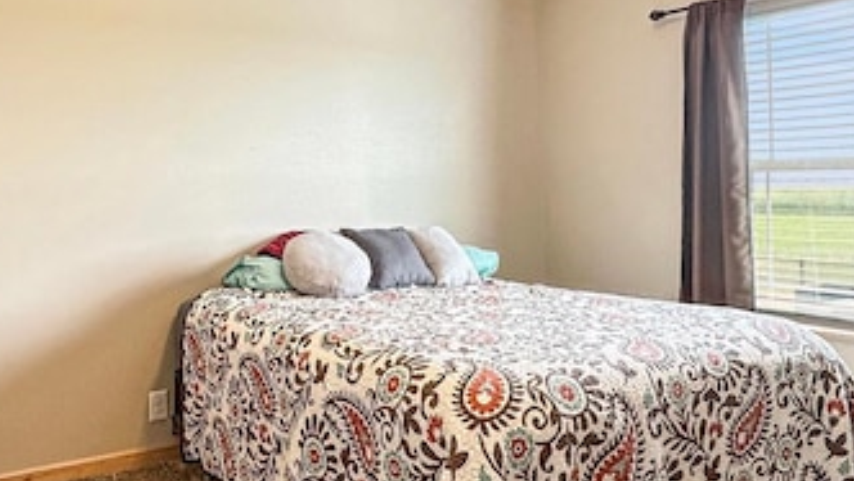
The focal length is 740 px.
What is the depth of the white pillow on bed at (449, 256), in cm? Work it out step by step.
Endpoints: (430, 226), (461, 286)
True size: about 30.0 cm
Size in pixels = sqrt((461 - 430)^2 + (286 - 226)^2) = 68 px
Depth = focal length * true size / size in pixels = 740 * 30.0 / 68 = 326.5 cm
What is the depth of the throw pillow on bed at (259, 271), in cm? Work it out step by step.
Endpoints: (221, 281), (286, 281)
True size: about 26.7 cm
Size in pixels = 286 - 221 = 65 px
Depth = focal length * true size / size in pixels = 740 * 26.7 / 65 = 304.0 cm
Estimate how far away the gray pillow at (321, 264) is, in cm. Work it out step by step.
Endpoints: (281, 264), (371, 264)
True size: about 35.7 cm
Size in pixels = 371 - 281 = 90 px
Depth = focal length * true size / size in pixels = 740 * 35.7 / 90 = 293.5 cm
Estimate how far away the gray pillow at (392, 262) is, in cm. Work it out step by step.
Endpoints: (339, 232), (433, 285)
True size: about 46.4 cm
Size in pixels = sqrt((433 - 339)^2 + (285 - 232)^2) = 108 px
Depth = focal length * true size / size in pixels = 740 * 46.4 / 108 = 317.9 cm
